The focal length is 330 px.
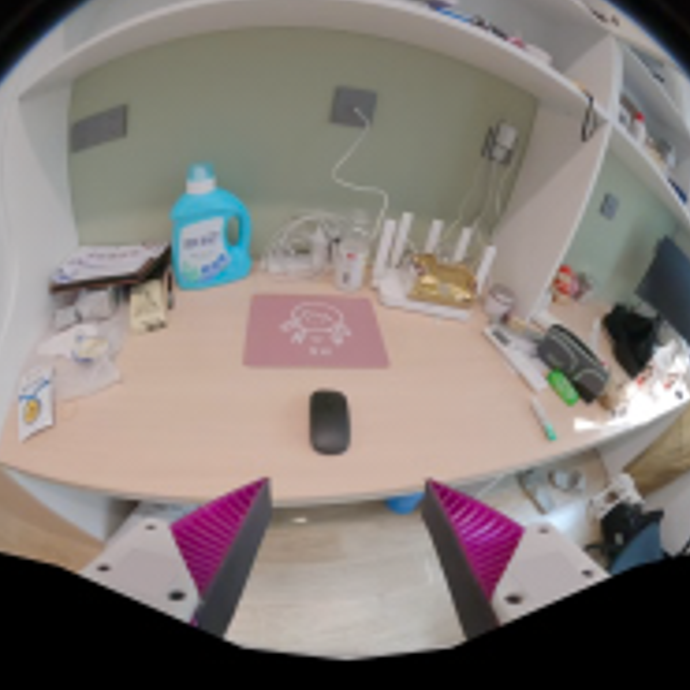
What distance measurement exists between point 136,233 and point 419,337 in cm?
73.6

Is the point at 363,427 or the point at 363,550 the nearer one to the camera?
the point at 363,427

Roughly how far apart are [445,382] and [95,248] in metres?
0.907

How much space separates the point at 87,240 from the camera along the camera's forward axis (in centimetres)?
62.9

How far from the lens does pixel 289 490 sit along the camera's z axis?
39.5 centimetres

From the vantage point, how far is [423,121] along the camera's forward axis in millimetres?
594

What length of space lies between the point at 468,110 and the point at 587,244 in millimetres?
676

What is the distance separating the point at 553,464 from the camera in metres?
1.325

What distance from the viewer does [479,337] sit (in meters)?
0.704

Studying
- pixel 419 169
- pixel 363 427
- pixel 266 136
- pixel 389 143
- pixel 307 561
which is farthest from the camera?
pixel 307 561

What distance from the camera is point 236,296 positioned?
675mm

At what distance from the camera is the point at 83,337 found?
1.523 ft

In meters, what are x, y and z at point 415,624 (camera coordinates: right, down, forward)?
(0.248, 0.969, 0.794)

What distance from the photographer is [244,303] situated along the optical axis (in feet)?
2.163

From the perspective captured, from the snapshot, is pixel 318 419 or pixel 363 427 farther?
pixel 363 427

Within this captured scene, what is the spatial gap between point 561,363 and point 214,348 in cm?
72.8

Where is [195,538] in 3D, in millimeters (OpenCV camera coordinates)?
(-53, 68, 92)

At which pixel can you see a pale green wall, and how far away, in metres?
(285, 117), 0.559 metres
